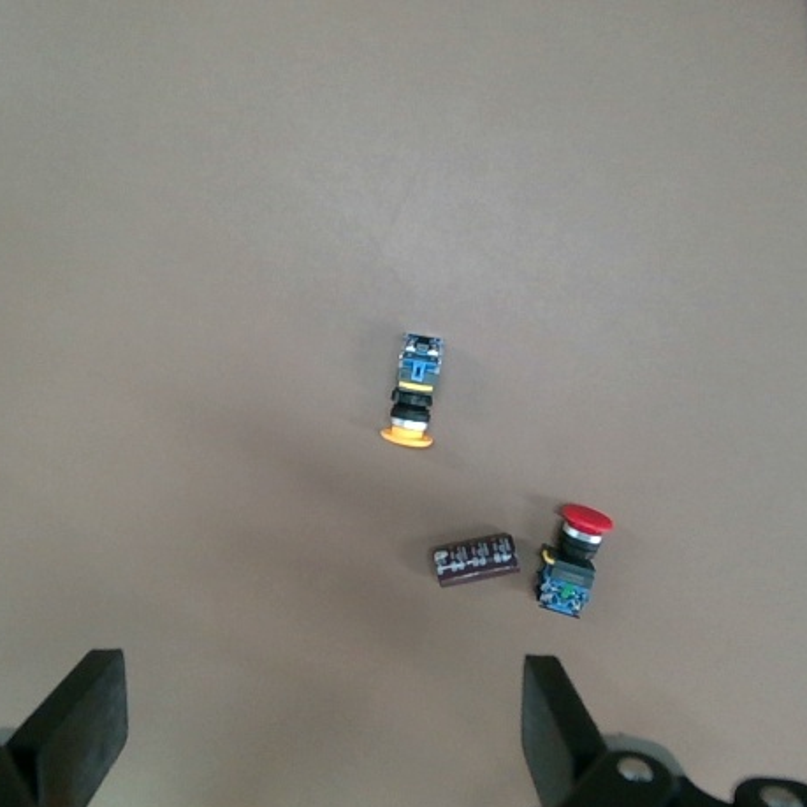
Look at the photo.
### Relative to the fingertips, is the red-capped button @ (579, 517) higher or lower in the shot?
The red-capped button @ (579, 517) is higher in the shot.

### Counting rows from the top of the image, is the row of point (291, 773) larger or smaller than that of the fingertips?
The row number is larger for point (291, 773).

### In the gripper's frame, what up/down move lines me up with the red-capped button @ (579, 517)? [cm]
You'd move 4.7 centimeters down.

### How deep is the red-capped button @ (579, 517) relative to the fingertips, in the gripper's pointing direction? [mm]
Roughly 331 millimeters ahead of the tips.

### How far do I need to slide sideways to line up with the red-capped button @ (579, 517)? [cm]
16.4 centimeters to the right, more or less.

